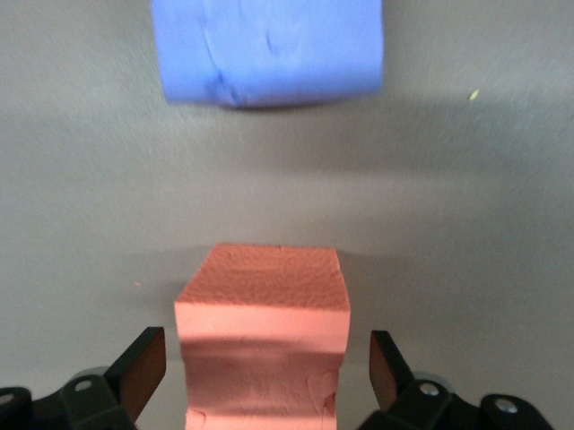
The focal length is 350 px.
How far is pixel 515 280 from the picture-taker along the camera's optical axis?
171mm

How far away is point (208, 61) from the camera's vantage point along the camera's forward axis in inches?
3.72

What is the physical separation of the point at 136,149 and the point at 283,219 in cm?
7.6

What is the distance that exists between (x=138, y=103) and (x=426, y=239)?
0.147 m

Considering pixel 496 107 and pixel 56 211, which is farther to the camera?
pixel 56 211

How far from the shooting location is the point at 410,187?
0.160m

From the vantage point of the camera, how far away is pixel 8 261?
17.9 cm

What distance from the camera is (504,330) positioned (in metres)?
0.179

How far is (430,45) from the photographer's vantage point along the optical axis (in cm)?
14.3

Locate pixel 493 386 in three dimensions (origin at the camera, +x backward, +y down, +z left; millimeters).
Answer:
(-190, 92, -112)

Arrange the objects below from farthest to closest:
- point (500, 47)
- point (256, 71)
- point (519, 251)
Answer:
point (519, 251) → point (500, 47) → point (256, 71)

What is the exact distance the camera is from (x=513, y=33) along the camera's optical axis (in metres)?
0.140

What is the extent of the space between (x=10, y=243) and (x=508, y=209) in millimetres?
246

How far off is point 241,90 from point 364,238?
9.8 centimetres

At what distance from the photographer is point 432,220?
164mm

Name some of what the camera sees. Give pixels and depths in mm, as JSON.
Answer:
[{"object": "orange block", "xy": [261, 340], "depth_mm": 117}, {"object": "purple cube", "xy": [267, 49], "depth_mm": 93}]

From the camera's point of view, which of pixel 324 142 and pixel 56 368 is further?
pixel 56 368

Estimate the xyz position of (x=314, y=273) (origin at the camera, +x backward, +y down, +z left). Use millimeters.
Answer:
(-142, 22, -10)
